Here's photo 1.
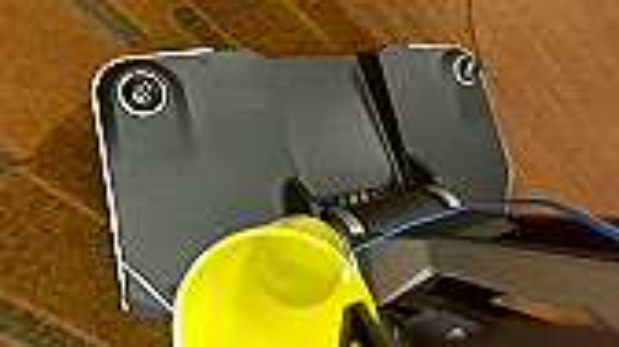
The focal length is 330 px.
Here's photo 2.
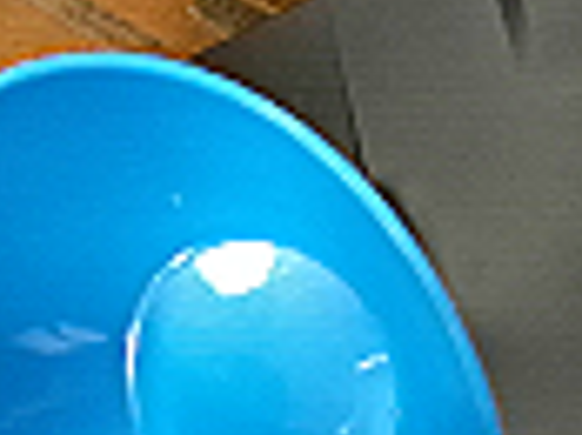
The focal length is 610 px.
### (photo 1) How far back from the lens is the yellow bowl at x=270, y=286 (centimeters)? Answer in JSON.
{"value_cm": 20.3}

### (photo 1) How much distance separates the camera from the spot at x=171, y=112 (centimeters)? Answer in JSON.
{"value_cm": 42.3}

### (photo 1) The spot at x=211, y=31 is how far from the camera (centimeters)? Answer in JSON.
{"value_cm": 73.7}

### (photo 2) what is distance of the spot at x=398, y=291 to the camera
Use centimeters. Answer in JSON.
{"value_cm": 11.1}

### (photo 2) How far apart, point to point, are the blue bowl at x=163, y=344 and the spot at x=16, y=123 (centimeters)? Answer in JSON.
{"value_cm": 7.9}

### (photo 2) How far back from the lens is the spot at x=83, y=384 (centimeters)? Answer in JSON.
{"value_cm": 18.4}

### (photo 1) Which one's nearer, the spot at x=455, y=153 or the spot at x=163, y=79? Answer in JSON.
{"value": "spot at x=163, y=79"}

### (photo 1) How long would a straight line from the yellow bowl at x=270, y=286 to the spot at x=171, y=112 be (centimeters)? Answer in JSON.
{"value_cm": 30.4}

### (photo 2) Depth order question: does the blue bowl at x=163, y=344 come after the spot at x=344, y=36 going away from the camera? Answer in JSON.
{"value": false}

